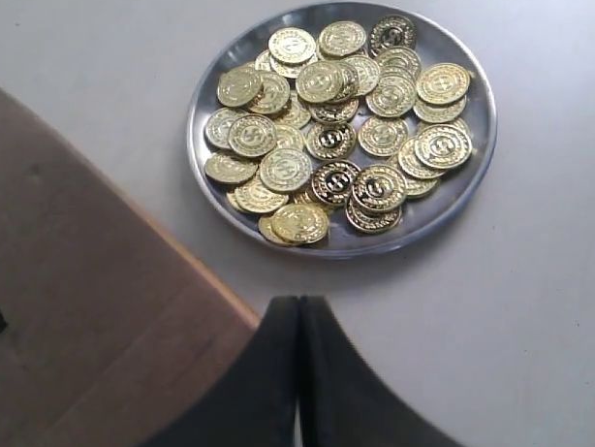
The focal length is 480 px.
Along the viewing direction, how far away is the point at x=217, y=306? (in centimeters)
17.5 centimeters
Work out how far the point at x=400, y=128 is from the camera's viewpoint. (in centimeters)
31.5 centimeters
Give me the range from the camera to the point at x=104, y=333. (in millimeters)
175 millimeters
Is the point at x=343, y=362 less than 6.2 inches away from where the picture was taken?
yes
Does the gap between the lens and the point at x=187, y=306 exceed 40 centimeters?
no
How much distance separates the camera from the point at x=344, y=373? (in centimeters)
8.2 centimeters
